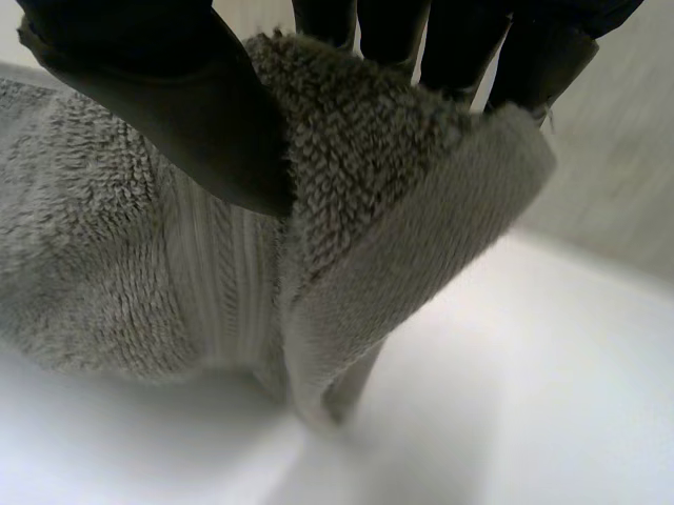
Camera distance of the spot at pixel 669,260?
About 21.8 inches from the camera.
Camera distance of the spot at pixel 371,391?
About 13.0 inches from the camera.
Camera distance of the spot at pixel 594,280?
About 20.0 inches from the camera.
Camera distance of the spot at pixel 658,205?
About 21.3 inches from the camera.
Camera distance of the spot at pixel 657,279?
About 21.2 inches from the camera.
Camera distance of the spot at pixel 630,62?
About 19.8 inches from the camera.
